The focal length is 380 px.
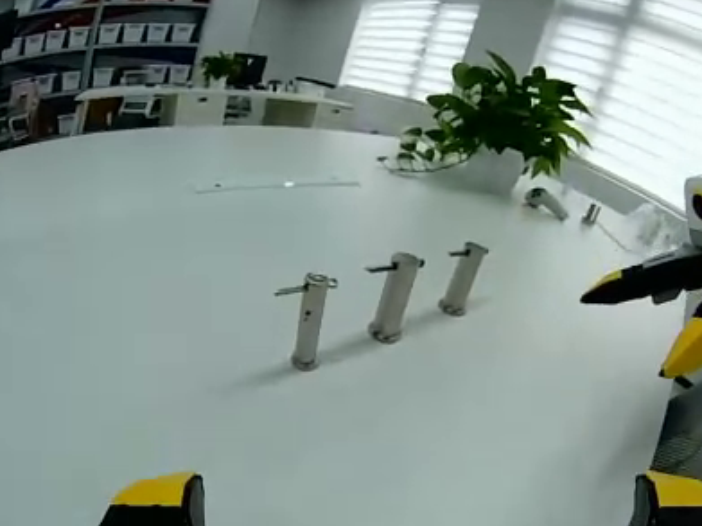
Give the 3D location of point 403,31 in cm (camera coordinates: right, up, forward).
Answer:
(41.6, 235.4, 330.2)

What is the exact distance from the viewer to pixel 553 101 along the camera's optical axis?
77.5cm

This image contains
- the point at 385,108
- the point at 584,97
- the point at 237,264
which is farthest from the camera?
the point at 385,108

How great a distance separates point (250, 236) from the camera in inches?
15.59

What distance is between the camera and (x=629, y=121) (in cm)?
182.4

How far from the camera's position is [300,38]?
4661 mm

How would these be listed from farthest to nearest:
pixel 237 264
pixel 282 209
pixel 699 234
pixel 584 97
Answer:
pixel 584 97
pixel 282 209
pixel 237 264
pixel 699 234

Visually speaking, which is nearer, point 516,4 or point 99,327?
point 99,327

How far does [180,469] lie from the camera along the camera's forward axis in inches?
5.99

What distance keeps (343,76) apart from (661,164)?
11.151ft

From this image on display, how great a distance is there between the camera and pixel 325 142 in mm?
1018

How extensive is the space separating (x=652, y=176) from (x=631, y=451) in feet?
7.718

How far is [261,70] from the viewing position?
3.350 m

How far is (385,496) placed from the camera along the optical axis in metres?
0.161

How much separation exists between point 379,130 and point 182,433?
374.1 cm

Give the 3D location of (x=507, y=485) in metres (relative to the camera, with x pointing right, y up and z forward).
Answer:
(0.085, -0.124, 0.172)

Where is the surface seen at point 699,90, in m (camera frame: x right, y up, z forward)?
(2.010, 1.185, 1.399)

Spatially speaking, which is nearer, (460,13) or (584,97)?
(584,97)

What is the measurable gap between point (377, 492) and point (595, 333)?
330mm

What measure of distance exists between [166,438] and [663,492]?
0.697 feet

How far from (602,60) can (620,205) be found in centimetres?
104.2

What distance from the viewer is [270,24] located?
4562 millimetres

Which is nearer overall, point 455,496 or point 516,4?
point 455,496
